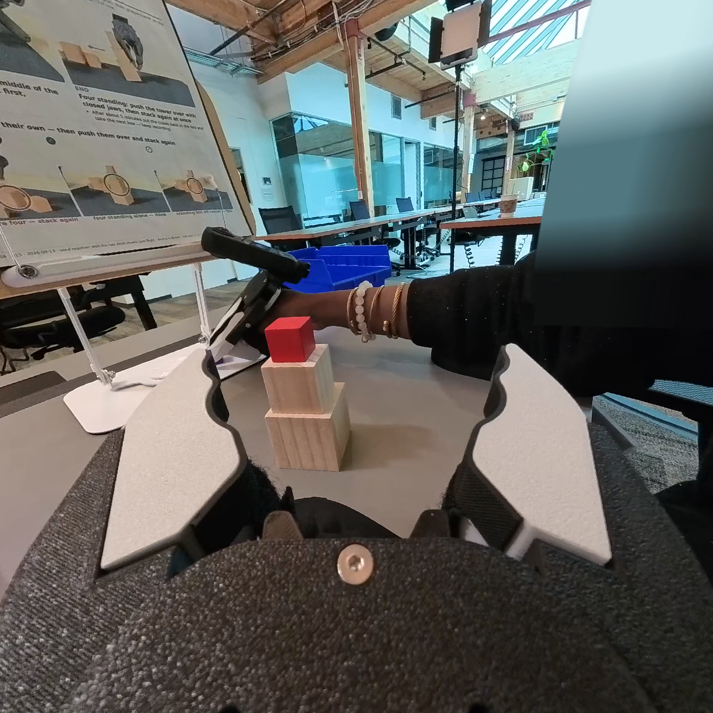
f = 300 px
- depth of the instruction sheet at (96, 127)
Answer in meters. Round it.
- 0.31 metres
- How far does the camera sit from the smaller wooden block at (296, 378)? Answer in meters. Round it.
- 0.20 metres
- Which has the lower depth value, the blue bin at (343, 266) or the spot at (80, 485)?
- The spot at (80, 485)
